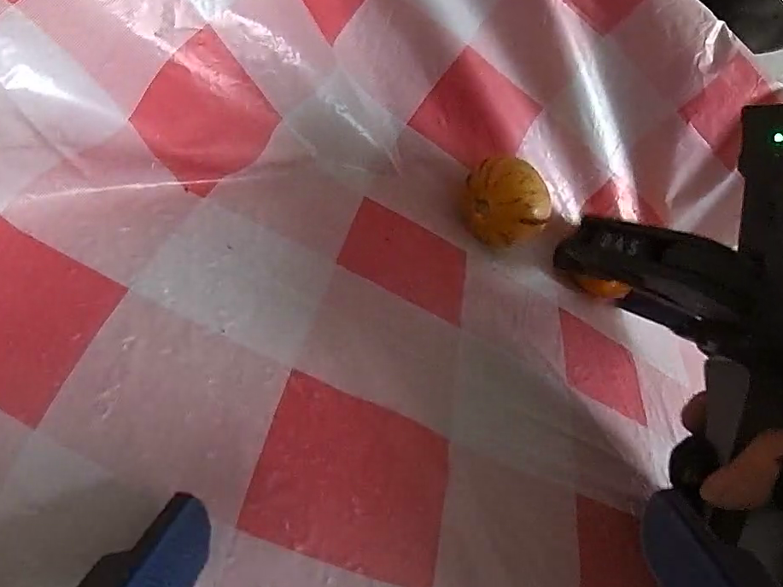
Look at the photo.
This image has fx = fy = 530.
What width must the gripper clear to close on the striped fruit at pixel <507, 200>, in centimetres? Round it.
In reality, the striped fruit at pixel <507, 200> is 5 cm wide.
Report the depth value at the striped fruit at pixel <507, 200>. Give it in centimetres. Round it.
Along the camera's viewing axis, the striped fruit at pixel <507, 200> is 24 cm out.
